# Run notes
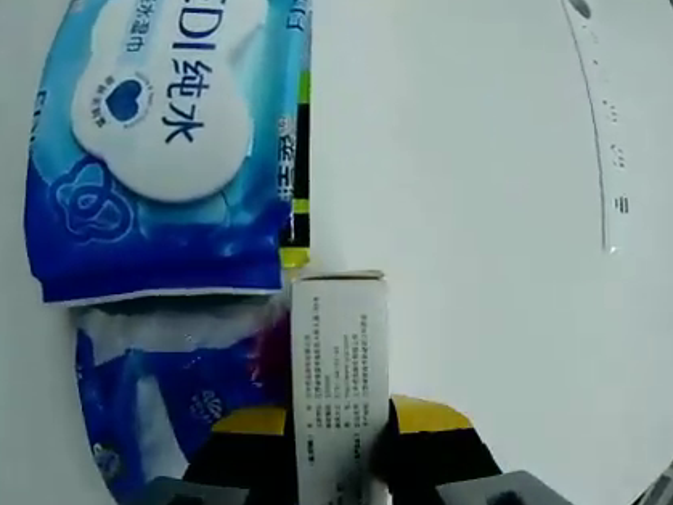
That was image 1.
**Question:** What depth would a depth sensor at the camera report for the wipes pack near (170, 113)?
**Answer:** 10.2 centimetres

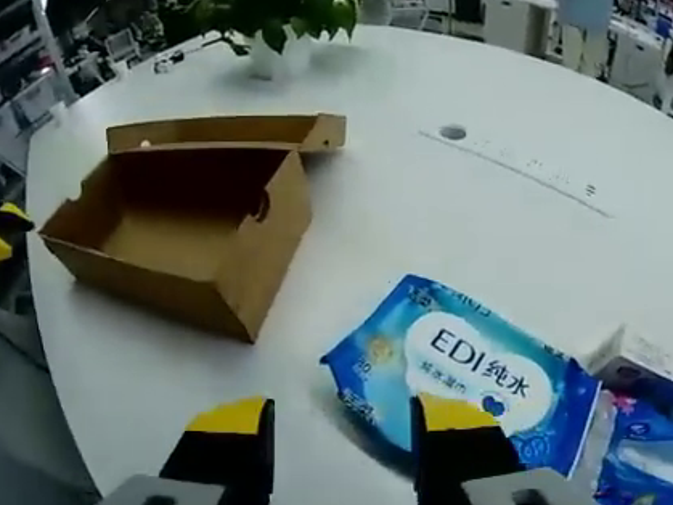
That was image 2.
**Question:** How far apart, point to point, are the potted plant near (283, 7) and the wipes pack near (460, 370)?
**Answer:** 66.6 centimetres

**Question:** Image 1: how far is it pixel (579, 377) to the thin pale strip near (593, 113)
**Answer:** 21.5 centimetres

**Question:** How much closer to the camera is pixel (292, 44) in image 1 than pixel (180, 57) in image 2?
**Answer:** 94.9 centimetres

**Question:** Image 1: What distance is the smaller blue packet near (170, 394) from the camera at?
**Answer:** 9.7 centimetres

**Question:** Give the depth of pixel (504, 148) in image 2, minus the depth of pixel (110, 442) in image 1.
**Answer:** 32.1 centimetres

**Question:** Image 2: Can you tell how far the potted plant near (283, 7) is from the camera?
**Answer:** 52.5 centimetres

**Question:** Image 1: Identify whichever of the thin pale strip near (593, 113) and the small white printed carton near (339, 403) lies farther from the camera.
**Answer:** the thin pale strip

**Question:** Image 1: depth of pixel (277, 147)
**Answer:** 11.5 centimetres

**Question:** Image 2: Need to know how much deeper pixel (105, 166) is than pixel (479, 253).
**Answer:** 6.1 centimetres

